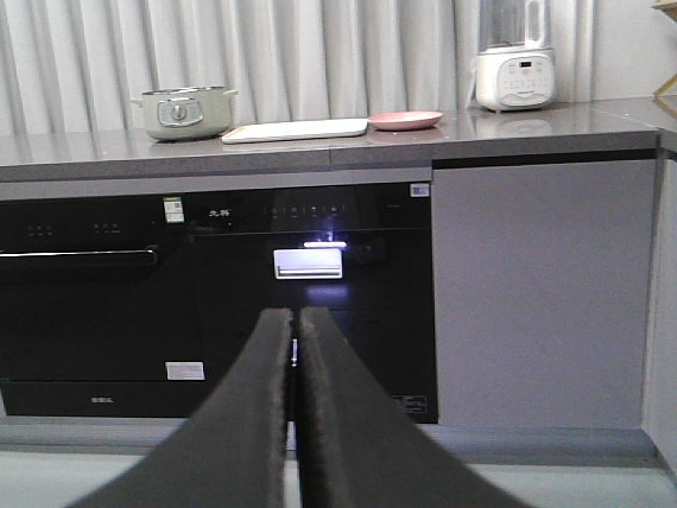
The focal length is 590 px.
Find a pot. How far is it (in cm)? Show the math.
Location: (187, 113)
Opposite edges: (145, 117), (230, 109)
Span in pixels = sqrt((230 - 145)^2 + (117 - 109)^2) = 85 px
Actual span: about 23.8 cm
Depth = focal length * actual span / span in pixels = 590 * 23.8 / 85 = 165.2 cm
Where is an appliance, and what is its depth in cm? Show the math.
Location: (514, 59)
Opposite edges: (479, 44), (550, 42)
Span in pixels = sqrt((550 - 479)^2 + (44 - 42)^2) = 71 px
Actual span: about 21.2 cm
Depth = focal length * actual span / span in pixels = 590 * 21.2 / 71 = 176.2 cm
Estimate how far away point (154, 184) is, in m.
1.44
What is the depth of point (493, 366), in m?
1.44
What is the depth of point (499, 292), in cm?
138.8
